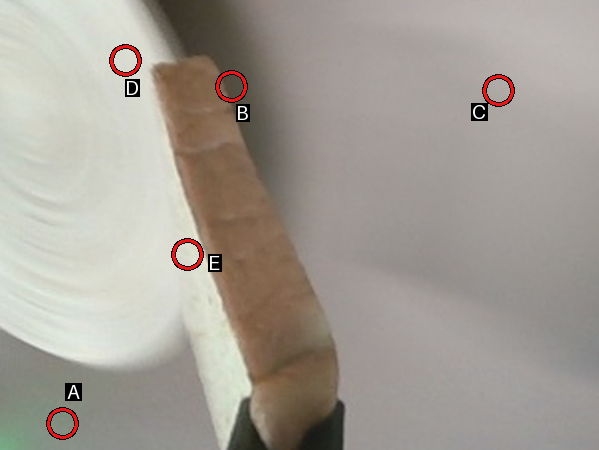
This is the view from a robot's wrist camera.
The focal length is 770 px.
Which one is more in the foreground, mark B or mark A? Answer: Mark B
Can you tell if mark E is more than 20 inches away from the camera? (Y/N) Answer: N
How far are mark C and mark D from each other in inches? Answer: 6.0 inches
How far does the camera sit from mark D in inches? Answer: 12.5 inches
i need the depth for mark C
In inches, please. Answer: 10.5 inches
